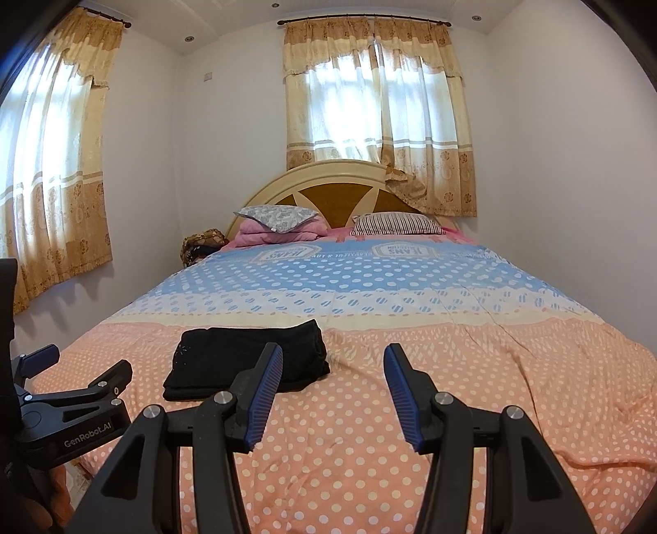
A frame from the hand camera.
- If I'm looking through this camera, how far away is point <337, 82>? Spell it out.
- five feet
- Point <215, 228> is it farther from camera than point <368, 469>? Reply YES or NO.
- YES
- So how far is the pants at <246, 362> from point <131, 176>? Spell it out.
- six feet
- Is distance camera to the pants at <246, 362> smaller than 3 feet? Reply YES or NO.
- YES
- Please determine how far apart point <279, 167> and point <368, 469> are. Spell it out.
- six feet
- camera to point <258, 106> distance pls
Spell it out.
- five feet
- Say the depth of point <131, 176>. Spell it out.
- four feet
